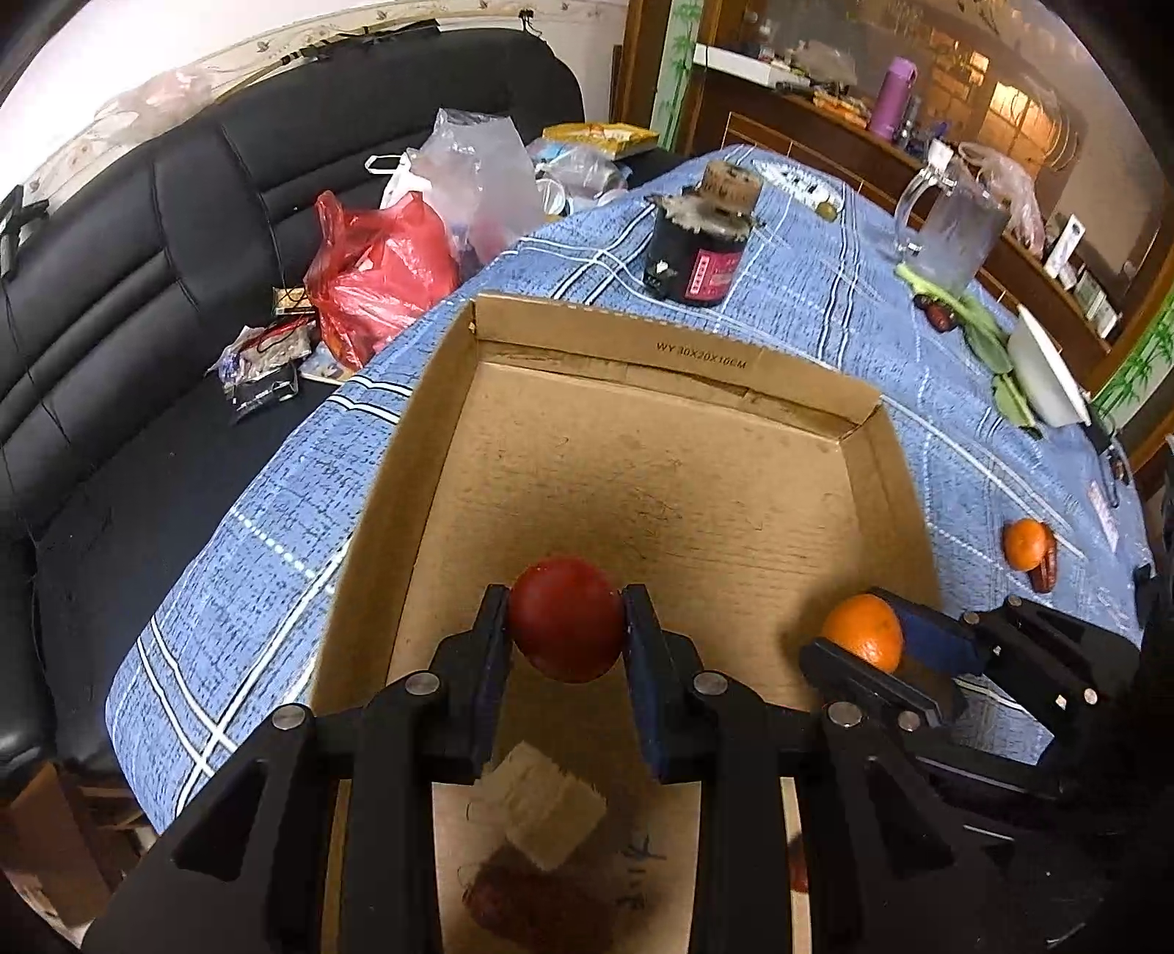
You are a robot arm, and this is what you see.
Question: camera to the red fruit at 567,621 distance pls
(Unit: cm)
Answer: I'd estimate 10.2 cm.

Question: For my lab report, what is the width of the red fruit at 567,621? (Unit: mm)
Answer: 29 mm, roughly.

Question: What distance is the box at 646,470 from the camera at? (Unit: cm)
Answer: The box at 646,470 sits about 18.2 cm away.

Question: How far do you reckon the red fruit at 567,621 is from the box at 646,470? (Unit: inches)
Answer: I'd say 3.7 in.

